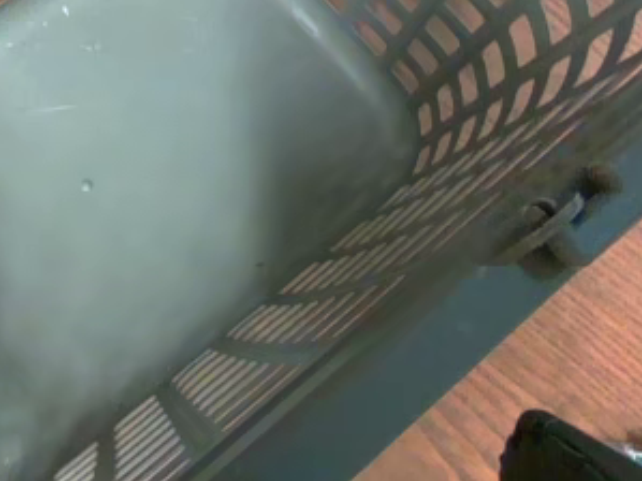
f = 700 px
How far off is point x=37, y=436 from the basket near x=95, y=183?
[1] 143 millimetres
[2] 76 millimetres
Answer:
1
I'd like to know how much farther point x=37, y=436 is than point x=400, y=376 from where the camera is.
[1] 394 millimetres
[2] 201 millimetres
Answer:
2
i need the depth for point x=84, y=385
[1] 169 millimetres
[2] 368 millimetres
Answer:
2
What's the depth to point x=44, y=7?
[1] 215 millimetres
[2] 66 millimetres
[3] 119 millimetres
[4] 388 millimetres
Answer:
4
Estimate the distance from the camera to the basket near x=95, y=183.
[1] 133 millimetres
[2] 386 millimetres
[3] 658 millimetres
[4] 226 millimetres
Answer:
2
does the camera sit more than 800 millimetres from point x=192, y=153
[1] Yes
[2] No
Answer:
2
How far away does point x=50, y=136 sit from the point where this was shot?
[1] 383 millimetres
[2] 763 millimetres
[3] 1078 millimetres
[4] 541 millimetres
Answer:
1
